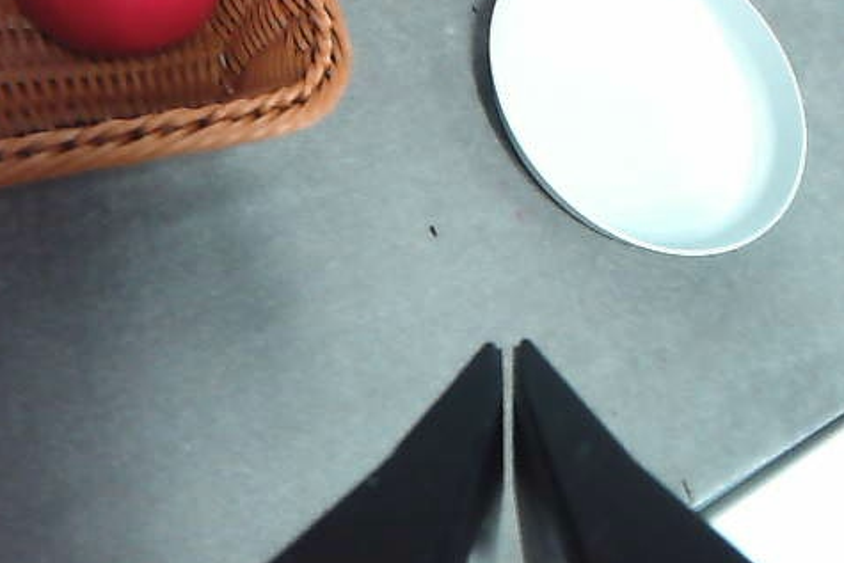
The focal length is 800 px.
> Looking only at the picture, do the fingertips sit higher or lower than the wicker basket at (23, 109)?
Lower
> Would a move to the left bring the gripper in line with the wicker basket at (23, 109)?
Yes
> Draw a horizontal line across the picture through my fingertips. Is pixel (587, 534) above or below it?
Below
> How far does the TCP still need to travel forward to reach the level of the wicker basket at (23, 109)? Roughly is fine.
19 centimeters
